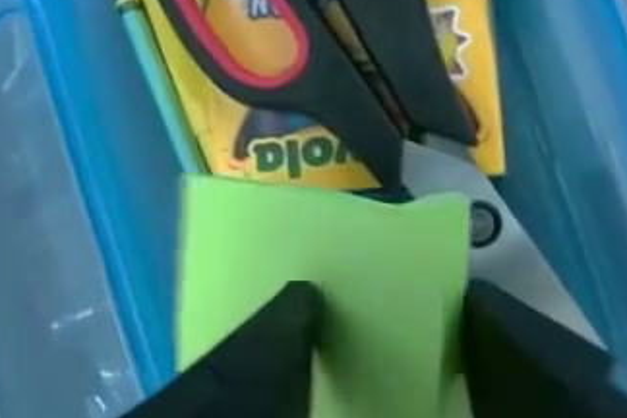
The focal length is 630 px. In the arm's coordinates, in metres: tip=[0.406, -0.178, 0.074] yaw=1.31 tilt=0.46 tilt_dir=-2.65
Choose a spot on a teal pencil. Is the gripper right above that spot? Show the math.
Teal pencil: at (146, 41)
Spot straight below the gripper: (385, 310)
Gap right in the picture ~ -0.083 m
Gap up in the picture ~ 0.065 m
Picture right, in the arm's axes = (cos(yaw), sin(yaw)) = (cos(1.31), sin(1.31)) = (0.258, 0.966)
Picture up, in the arm's axes = (-sin(yaw), cos(yaw)) = (-0.966, 0.258)
Move = gap right * picture right + gap up * picture up = -0.083 * (0.258, 0.966) + 0.065 * (-0.966, 0.258) = (-0.084, -0.063) m
New position = tip + move = (0.406, -0.178) + (-0.084, -0.063) = (0.322, -0.241) m
Length of the move = sqrt((-0.084)**2 + (-0.063)**2) = 0.105 m
Lined up (within 0.02 m)? 0.105 >= 0.02, so no
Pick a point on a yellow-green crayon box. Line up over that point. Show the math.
Yellow-green crayon box: at (473, 64)
Spot straight below the gripper: (385, 310)
Gap right in the picture ~ 0.010 m
Gap up in the picture ~ 0.050 m
Picture right, in the arm's axes = (cos(yaw), sin(yaw)) = (cos(1.31), sin(1.31)) = (0.258, 0.966)
Picture up, in the arm's axes = (-sin(yaw), cos(yaw)) = (-0.966, 0.258)
Move = gap right * picture right + gap up * picture up = 0.010 * (0.258, 0.966) + 0.050 * (-0.966, 0.258) = (-0.046, 0.023) m
New position = tip + move = (0.406, -0.178) + (-0.046, 0.023) = (0.360, -0.155) m
Length of the move = sqrt((-0.046)**2 + 0.023**2) = 0.051 m
Lined up to begin with (within 0.02 m)? 0.051 >= 0.02, so no
